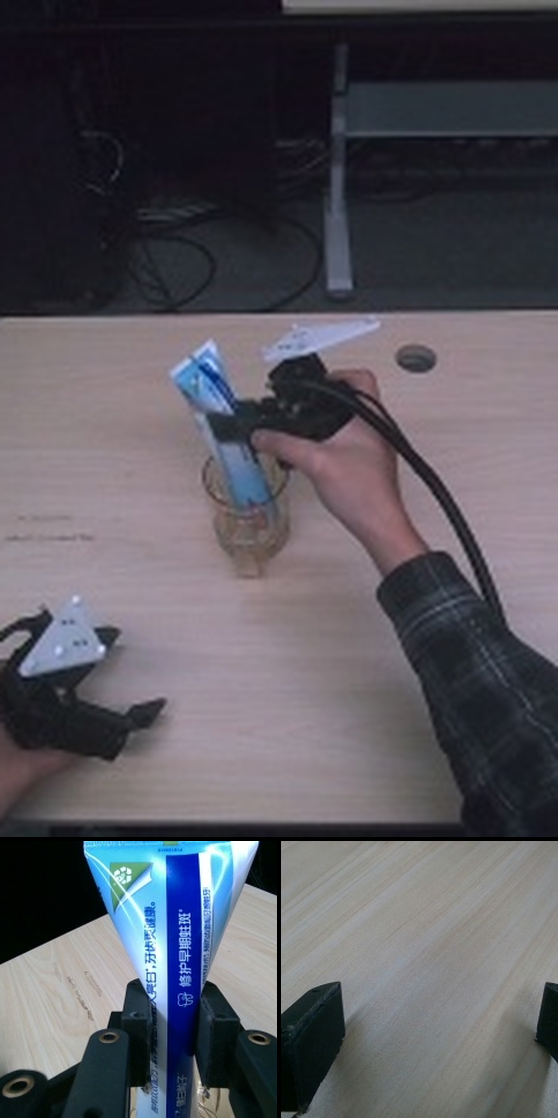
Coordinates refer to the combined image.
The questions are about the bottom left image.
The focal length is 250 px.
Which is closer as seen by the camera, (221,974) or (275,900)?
(221,974)

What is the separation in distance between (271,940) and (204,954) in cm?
28.7

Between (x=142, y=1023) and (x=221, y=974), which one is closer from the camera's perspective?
(x=142, y=1023)

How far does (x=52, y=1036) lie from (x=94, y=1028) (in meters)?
0.049

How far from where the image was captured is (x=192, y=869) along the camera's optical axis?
7.6 cm

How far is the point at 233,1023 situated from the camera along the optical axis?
0.071 m

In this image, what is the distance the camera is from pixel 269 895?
39.2cm

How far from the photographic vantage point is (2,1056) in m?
0.282

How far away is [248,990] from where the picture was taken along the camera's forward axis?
0.903 feet

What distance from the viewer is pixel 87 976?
34.6 cm

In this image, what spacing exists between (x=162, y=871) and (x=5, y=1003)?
1.089 ft

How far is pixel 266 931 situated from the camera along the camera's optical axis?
336 millimetres

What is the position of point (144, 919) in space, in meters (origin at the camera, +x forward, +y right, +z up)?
(0.081, 0.002, 0.019)

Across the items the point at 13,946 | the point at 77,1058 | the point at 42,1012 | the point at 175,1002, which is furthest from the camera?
the point at 13,946

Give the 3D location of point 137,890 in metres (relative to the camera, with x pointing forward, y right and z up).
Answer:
(0.079, 0.000, 0.028)

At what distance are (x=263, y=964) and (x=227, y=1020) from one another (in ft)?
0.848

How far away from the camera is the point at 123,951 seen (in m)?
0.367
